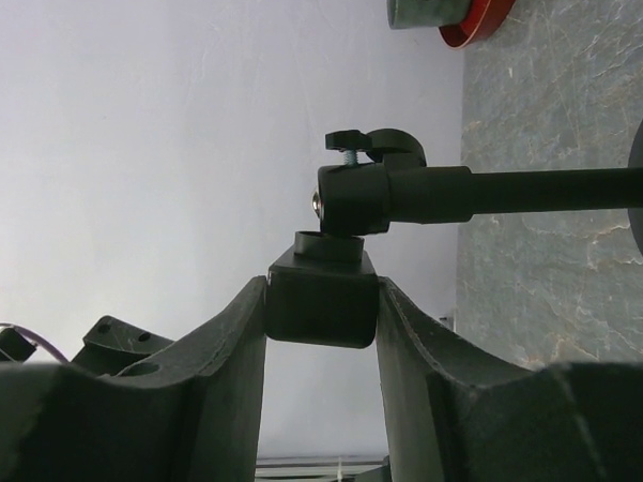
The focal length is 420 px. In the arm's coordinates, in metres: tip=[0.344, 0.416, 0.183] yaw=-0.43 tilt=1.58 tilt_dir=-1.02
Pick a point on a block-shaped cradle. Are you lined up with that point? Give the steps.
Block-shaped cradle: at (322, 313)
Going straight down, the gripper lands: right of the picture
Gap right in the picture ≈ -0.019 m
Gap up in the picture ≈ 0.001 m
Picture right, in the arm's axes = (cos(yaw), sin(yaw)) = (cos(-0.43), sin(-0.43)) = (0.909, -0.417)
Picture up, in the arm's axes = (-sin(yaw), cos(yaw)) = (0.417, 0.909)
Move = gap right × picture right + gap up × picture up = -0.019 × (0.909, -0.417) + 0.001 × (0.417, 0.909) = (-0.017, 0.009) m
Goal = tip + move = (0.344, 0.416) + (-0.017, 0.009) = (0.327, 0.425) m
Distance to move = √((-0.017)² + 0.009²) = 0.019 m
Lined up (within 0.02 m)? 0.019 < 0.02, so yes
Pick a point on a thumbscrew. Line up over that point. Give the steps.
Thumbscrew: at (349, 139)
Going straight down, the gripper lands: right of the picture
Gap right in the picture ≈ 0.023 m, after correcting for the viewing angle (in raw pixels, the point is left of the landing spot)
Gap up in the picture ≈ -0.049 m
Picture right, in the arm's axes = (cos(yaw), sin(yaw)) = (cos(-0.43), sin(-0.43)) = (0.909, -0.417)
Picture up, in the arm's axes = (-sin(yaw), cos(yaw)) = (0.417, 0.909)
Move = gap right × picture right + gap up × picture up = 0.023 × (0.909, -0.417) + (-0.049) × (0.417, 0.909) = (0.000, -0.054) m
Goal = tip + move = (0.344, 0.416) + (0.000, -0.054) = (0.344, 0.362) m
Distance to move = √(0.000² + (-0.054)²) = 0.054 m
Lined up already (within 0.02 m)? 0.054 ≥ 0.02, so no
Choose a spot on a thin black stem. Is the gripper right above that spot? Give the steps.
Thin black stem: at (557, 187)
Going straight down, the gripper lands: right of the picture
Gap right in the picture ≈ 0.004 m
Gap up in the picture ≈ -0.033 m
Picture right, in the arm's axes = (cos(yaw), sin(yaw)) = (cos(-0.43), sin(-0.43)) = (0.909, -0.417)
Picture up, in the arm's axes = (-sin(yaw), cos(yaw)) = (0.417, 0.909)
Move = gap right × picture right + gap up × picture up = 0.004 × (0.909, -0.417) + (-0.033) × (0.417, 0.909) = (-0.010, -0.032) m
Goal = tip + move = (0.344, 0.416) + (-0.010, -0.032) = (0.334, 0.384) m
Distance to move = √((-0.010)² + (-0.032)²) = 0.034 m
Lined up (within 0.02 m)? 0.034 ≥ 0.02, so no
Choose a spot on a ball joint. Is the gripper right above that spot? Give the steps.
Ball joint: at (360, 195)
Going straight down, the gripper lands: right of the picture
Gap right in the picture ≈ 0.003 m
Gap up in the picture ≈ -0.031 m
Picture right, in the arm's axes = (cos(yaw), sin(yaw)) = (cos(-0.43), sin(-0.43)) = (0.909, -0.417)
Picture up, in the arm's axes = (-sin(yaw), cos(yaw)) = (0.417, 0.909)
Move = gap right × picture right + gap up × picture up = 0.003 × (0.909, -0.417) + (-0.031) × (0.417, 0.909) = (-0.010, -0.029) m
Goal = tip + move = (0.344, 0.416) + (-0.010, -0.029) = (0.334, 0.387) m
Distance to move = √((-0.010)² + (-0.029)²) = 0.031 m
Lined up (within 0.02 m)? 0.031 ≥ 0.02, so no
